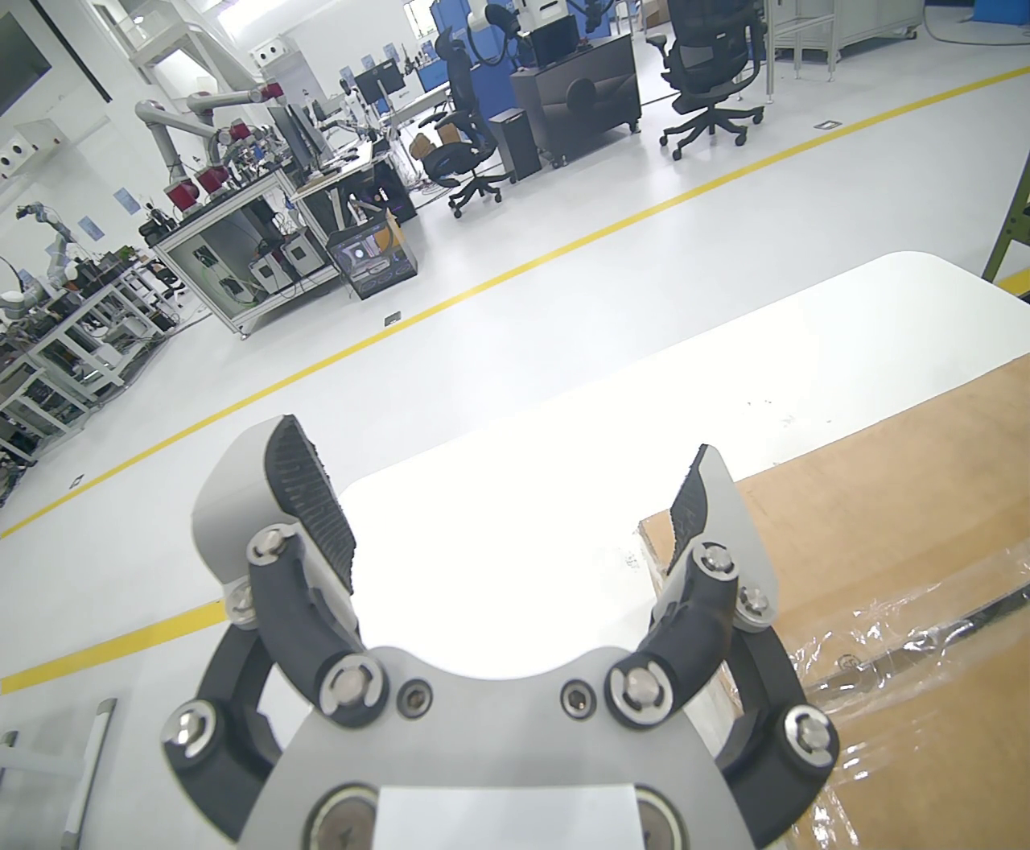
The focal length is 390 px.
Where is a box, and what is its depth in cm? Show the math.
Position in the image: (373, 257)
Edge pixels: (340, 271), (404, 239)
Size in the image = √((404 - 340)² + (271 - 239)²) = 72 px
True size ≈ 49.9 cm
Depth = focal length × true size / size in the image = 390 × 49.9 / 72 = 270.3 cm
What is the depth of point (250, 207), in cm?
290.9
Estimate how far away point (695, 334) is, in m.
1.44
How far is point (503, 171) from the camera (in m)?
3.39
